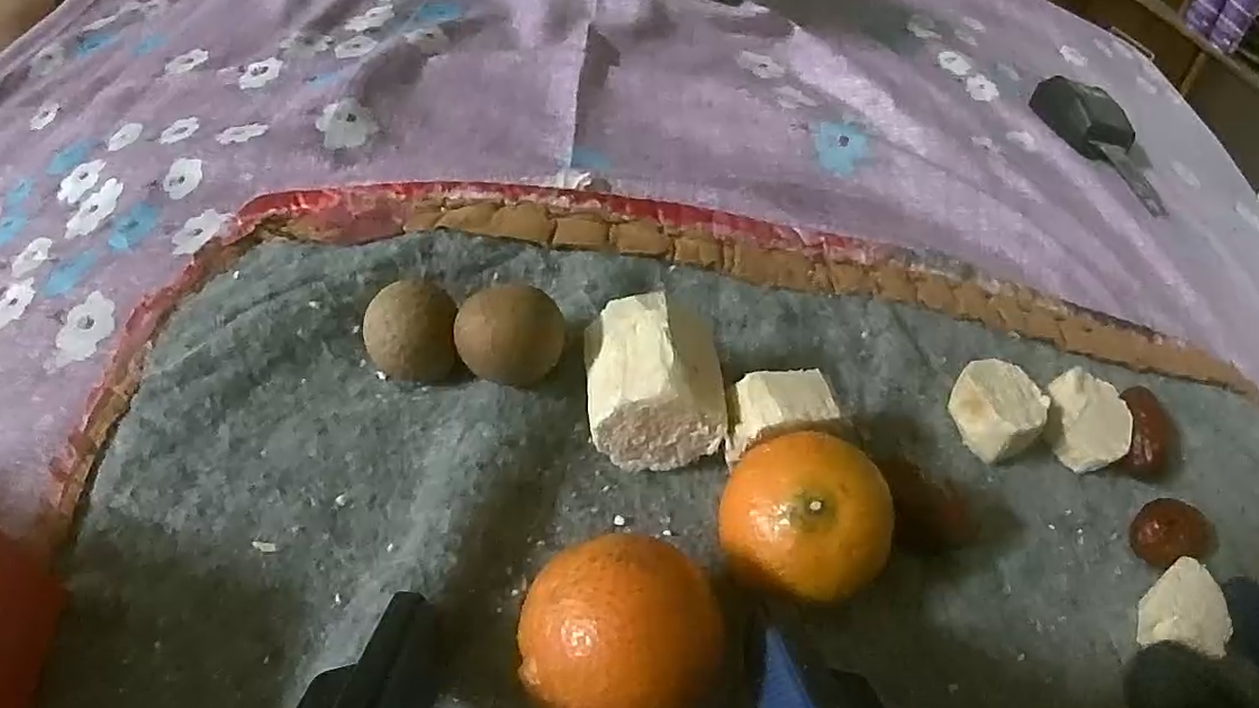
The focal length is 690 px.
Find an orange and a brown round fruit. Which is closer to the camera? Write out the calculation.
Orange: pixel (618, 634), depth ≈ 9.9 cm
Brown round fruit: pixel (506, 329), depth ≈ 13.5 cm
Depths: 9.9 < 13.5
Answer: orange
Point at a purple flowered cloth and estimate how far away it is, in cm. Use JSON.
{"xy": [868, 75], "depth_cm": 25.1}
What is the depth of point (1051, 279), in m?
0.19
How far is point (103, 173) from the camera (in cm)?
20.1
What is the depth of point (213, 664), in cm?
11.5
